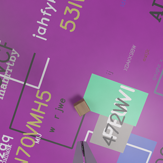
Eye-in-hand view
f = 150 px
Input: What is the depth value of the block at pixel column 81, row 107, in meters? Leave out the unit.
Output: 0.244
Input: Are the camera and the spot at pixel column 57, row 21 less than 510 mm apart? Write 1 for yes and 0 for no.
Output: 1
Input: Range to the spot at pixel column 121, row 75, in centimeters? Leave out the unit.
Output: 26.5
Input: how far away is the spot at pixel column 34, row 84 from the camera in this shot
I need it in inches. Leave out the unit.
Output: 10.0
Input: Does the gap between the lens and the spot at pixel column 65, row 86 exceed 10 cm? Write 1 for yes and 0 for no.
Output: 1
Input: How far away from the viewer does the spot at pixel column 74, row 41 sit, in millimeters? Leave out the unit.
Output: 255
